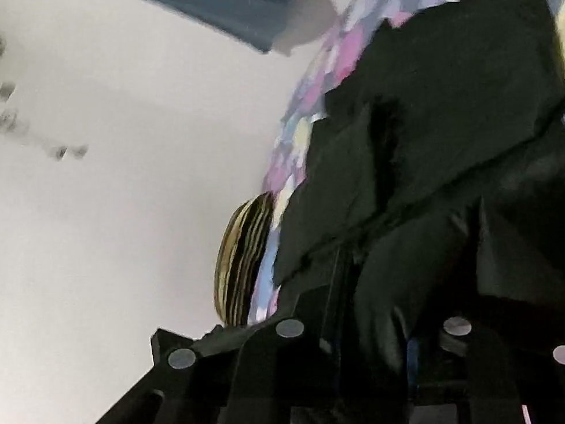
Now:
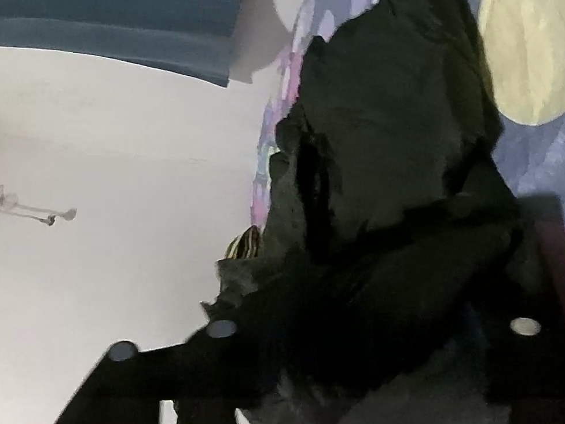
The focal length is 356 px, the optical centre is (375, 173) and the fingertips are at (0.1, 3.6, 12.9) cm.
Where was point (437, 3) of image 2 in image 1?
[532, 1]
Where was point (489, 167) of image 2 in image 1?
[559, 126]
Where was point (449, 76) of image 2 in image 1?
[539, 53]
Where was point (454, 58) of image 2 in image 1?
[542, 42]
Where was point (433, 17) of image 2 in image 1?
[529, 11]
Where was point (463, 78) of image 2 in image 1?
[548, 57]
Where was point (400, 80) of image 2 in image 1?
[492, 57]
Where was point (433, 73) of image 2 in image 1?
[528, 51]
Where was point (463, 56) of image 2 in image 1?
[547, 42]
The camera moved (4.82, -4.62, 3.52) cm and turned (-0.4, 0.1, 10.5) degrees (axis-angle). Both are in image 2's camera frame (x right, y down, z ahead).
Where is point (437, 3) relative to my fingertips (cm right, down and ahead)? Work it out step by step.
Same point in image 1: (532, 1)
Lens distortion: too large to triangulate
Depth ≈ 16.6 cm
Right of the camera ≈ 3.2 cm
Down from the camera ≈ -8.8 cm
Offset = (right, down, depth) − fingertips = (3.2, -8.8, 16.6) − (0.1, 3.6, 12.9) = (3.1, -12.4, 3.7) cm
Is that point where the fingertips would close? no
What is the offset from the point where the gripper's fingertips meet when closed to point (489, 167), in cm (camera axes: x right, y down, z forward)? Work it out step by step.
Same point in image 1: (559, 126)
Lens distortion: too large to triangulate
Depth ≈ 14.1 cm
Right of the camera ≈ 4.7 cm
Down from the camera ≈ -0.3 cm
Offset = (right, down, depth) − fingertips = (4.7, -0.3, 14.1) − (0.1, 3.6, 12.9) = (4.6, -3.9, 1.2) cm
Is that point where the fingertips would close? no
